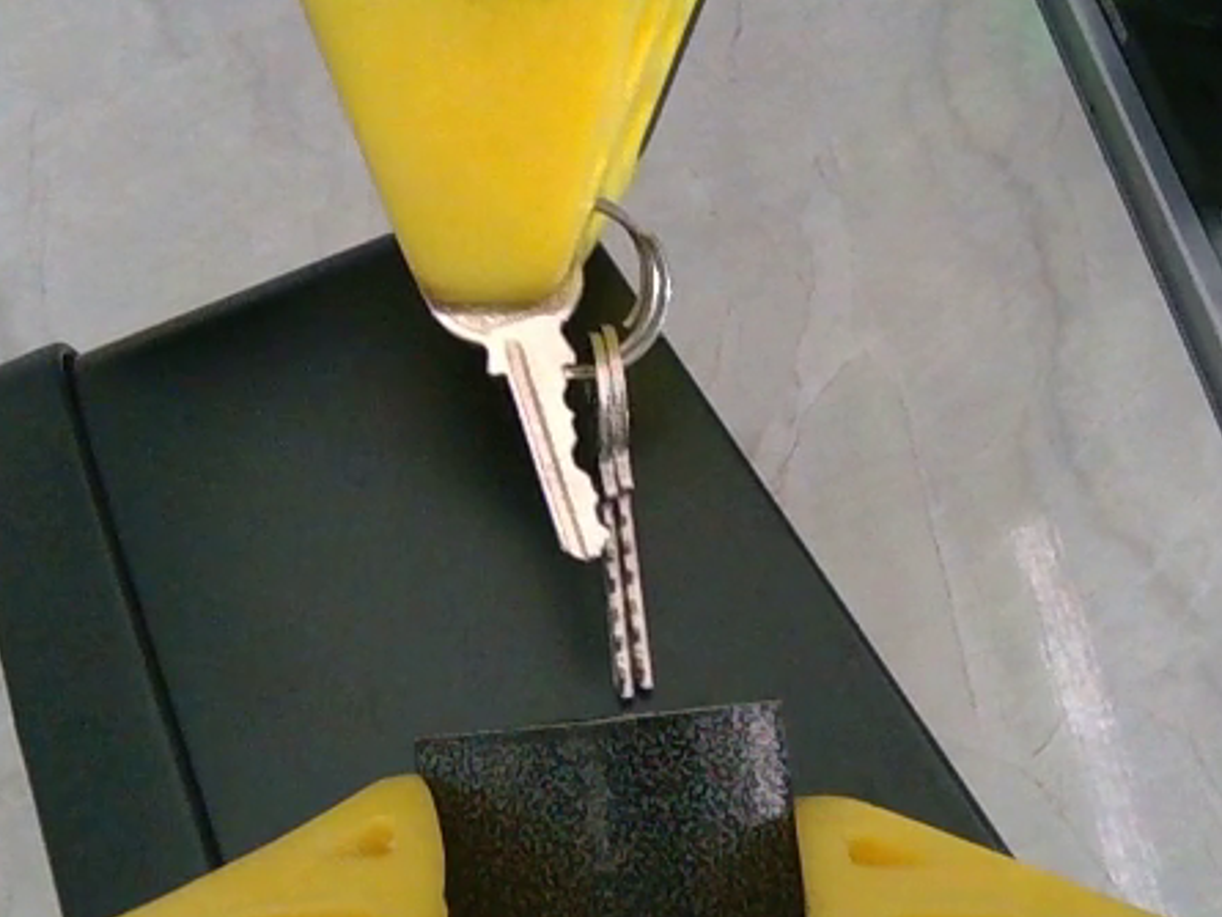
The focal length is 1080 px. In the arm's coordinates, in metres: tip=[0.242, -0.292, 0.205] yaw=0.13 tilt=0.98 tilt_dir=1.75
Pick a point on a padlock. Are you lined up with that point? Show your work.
Padlock: at (616, 874)
Going straight down, the gripper lands at: (633, 859)
Offset right in the picture ≈ 0.000 m
Offset up in the picture ≈ -0.003 m
Picture right, in the arm's axes = (cos(yaw), sin(yaw)) = (cos(0.13), sin(0.13)) = (0.992, 0.130)
Picture up, in the arm's axes = (-sin(yaw), cos(yaw)) = (-0.130, 0.992)
Move = offset right × picture right + offset up × picture up = 0.000 × (0.992, 0.130) + (-0.003) × (-0.130, 0.992) = (0.000, -0.003) m
New position = tip + move = (0.242, -0.292) + (0.000, -0.003) = (0.242, -0.295) m
Length of the move = √(0.000² + (-0.003)²) = 0.003 m
Lined up (within 0.02 m)? 0.003 < 0.02, so yes
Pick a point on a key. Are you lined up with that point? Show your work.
Key: at (561, 462)
Going straight down, the gripper lands at: (633, 859)
Offset right in the picture ≈ -0.006 m
Offset up in the picture ≈ 0.035 m
Picture right, in the arm's axes = (cos(yaw), sin(yaw)) = (cos(0.13), sin(0.13)) = (0.992, 0.130)
Picture up, in the arm's axes = (-sin(yaw), cos(yaw)) = (-0.130, 0.992)
Move = offset right × picture right + offset up × picture up = -0.006 × (0.992, 0.130) + 0.035 × (-0.130, 0.992) = (-0.011, 0.034) m
New position = tip + move = (0.242, -0.292) + (-0.011, 0.034) = (0.231, -0.258) m
Length of the move = √((-0.011)² + 0.034²) = 0.036 m
Lined up (within 0.02 m)? 0.036 ≥ 0.02, so no
